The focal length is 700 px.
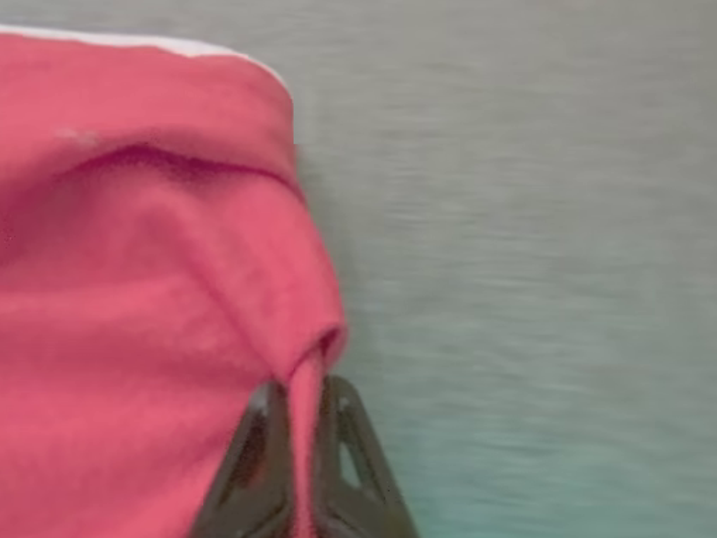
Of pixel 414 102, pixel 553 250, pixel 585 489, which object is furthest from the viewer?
pixel 414 102

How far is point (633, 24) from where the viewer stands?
0.22 metres

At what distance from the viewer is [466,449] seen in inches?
5.14

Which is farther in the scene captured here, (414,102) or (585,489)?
(414,102)

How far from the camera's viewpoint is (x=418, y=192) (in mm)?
171

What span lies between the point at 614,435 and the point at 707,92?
0.11m

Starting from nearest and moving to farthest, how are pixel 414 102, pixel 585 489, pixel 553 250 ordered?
1. pixel 585 489
2. pixel 553 250
3. pixel 414 102

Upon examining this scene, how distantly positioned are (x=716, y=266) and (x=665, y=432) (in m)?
0.05

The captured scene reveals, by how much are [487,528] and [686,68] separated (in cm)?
14.9

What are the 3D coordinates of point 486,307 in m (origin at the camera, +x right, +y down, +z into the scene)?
(0.027, 0.008, 0.150)

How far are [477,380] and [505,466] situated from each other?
0.72 inches

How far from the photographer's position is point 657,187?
0.18 meters

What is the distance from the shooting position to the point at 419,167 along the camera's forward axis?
176 millimetres

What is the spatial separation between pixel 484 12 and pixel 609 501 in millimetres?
151

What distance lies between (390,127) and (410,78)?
0.86 inches

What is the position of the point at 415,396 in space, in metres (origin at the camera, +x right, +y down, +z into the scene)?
(0.011, 0.025, 0.136)

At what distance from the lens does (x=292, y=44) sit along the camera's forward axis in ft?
0.68

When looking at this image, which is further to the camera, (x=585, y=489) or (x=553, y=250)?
(x=553, y=250)

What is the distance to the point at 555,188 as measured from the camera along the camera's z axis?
0.571 feet

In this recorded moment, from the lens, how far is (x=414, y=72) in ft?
0.66

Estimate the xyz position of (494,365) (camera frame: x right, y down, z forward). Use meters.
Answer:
(0.027, 0.020, 0.142)

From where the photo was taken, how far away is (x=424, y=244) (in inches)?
6.30
